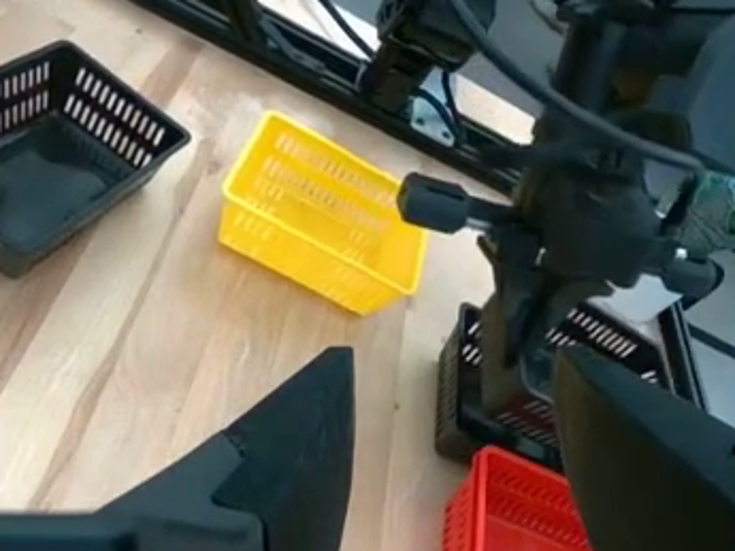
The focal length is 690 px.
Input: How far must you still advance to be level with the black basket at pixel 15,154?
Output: 356 millimetres.
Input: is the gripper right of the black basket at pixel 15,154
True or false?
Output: True.
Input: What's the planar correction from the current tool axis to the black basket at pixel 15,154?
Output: Left 257 millimetres and down 41 millimetres.
